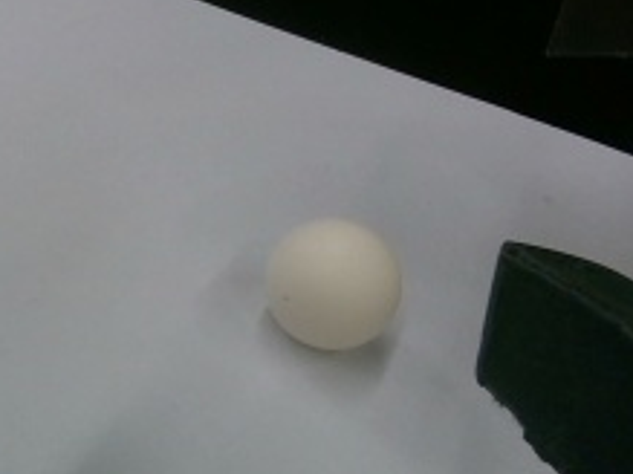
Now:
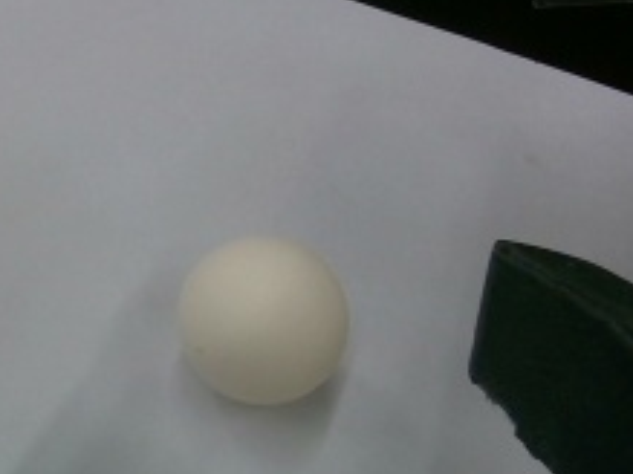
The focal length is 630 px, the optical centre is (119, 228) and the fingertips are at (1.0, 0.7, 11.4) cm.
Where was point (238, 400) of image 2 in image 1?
[310, 345]
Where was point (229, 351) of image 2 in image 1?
[310, 297]
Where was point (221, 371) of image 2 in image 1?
[300, 317]
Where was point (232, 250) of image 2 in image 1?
[311, 226]
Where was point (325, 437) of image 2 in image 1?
[381, 381]
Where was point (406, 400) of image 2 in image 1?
[446, 363]
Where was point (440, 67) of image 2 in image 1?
[468, 125]
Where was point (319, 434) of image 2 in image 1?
[376, 378]
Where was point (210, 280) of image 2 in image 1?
[296, 246]
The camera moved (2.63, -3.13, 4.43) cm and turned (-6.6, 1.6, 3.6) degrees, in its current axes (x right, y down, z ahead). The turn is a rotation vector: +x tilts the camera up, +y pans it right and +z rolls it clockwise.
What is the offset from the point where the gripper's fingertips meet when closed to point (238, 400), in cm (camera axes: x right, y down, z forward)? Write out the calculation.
Same point in image 1: (310, 345)
Lens distortion: small
Without the rotation = (310, 345) rotated by (6.6, -1.6, -3.6) degrees = (293, 259)
Parallax in y = 259 − 400 = -141 px
Pixels from centre = 259 − 228 = 31 px
Depth = (focal length × move down − pixels from centre × move ahead) / parallax = (630 × (-3.13) − 31 × 4.43) / (-141) = (-1971.9 − 137.33) / (-141) = -2109.23 / (-141) = 15.0 cm
Right of the camera = (x − centre x) × depth / focal length = (238 − 119) × 15.0 / 630 = 2.8 cm
Down from the camera = (y − centre y) × depth / focal length = (400 − 228) × 15.0 / 630 = 4.1 cm
Offset = (right, down, depth) − fingertips = (2.8, 4.1, 15.0) − (1.0, 0.7, 11.4) = (1.8, 3.4, 3.6) cm
If I closed now, would that point be between the fingertips? no
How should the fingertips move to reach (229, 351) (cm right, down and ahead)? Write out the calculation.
Same point in image 1: (310, 297)
Lens distortion: small
Without the rotation = (310, 297) rotated by (6.6, -1.6, -3.6) degrees = (292, 213)
Parallax in y = 213 − 351 = -138 px
Pixels from centre = 213 − 228 = -15 px
Depth = (focal length × move down − pixels from centre × move ahead) / parallax = (630 × (-3.13) − (-15) × 4.43) / (-138) = (-1971.9 − (-66.45)) / (-138) = -1905.45 / (-138) = 13.8 cm
Right of the camera = (x − centre x) × depth / focal length = (229 − 119) × 13.8 / 630 = 2.4 cm
Down from the camera = (y − centre y) × depth / focal length = (351 − 228) × 13.8 / 630 = 2.7 cm
Offset = (right, down, depth) − fingertips = (2.4, 2.7, 13.8) − (1.0, 0.7, 11.4) = (1.4, 2.0, 2.4) cm
If I closed now, would that point be between the fingertips? no
